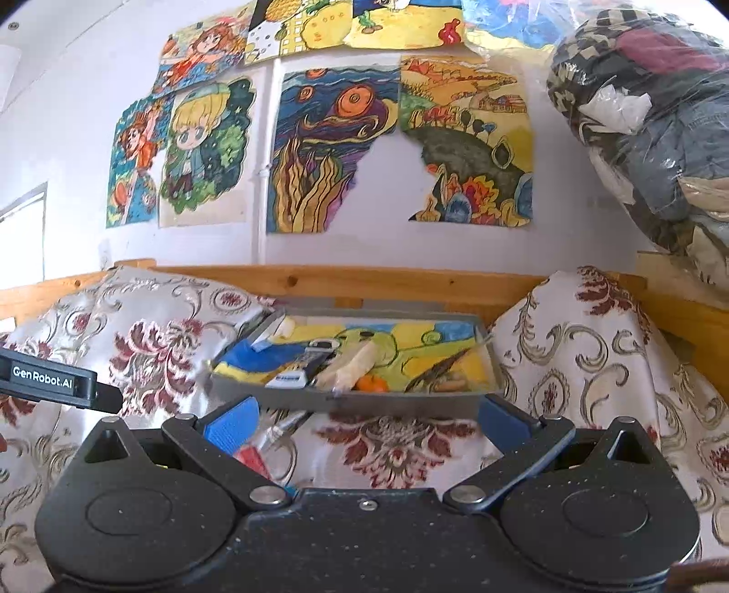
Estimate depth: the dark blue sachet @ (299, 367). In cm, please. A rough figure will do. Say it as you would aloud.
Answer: Forty-one centimetres.
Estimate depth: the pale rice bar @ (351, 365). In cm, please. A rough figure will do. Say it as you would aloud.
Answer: Thirty-nine centimetres.
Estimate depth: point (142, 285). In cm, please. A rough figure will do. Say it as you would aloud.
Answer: Forty-nine centimetres.
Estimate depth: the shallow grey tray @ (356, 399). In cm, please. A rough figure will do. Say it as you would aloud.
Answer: Thirty-six centimetres.
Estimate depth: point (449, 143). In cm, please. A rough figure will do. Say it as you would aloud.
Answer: Fifty-nine centimetres.
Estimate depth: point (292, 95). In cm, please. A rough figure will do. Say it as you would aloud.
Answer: Sixty-one centimetres.
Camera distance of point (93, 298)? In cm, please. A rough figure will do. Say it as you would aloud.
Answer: Forty-six centimetres.
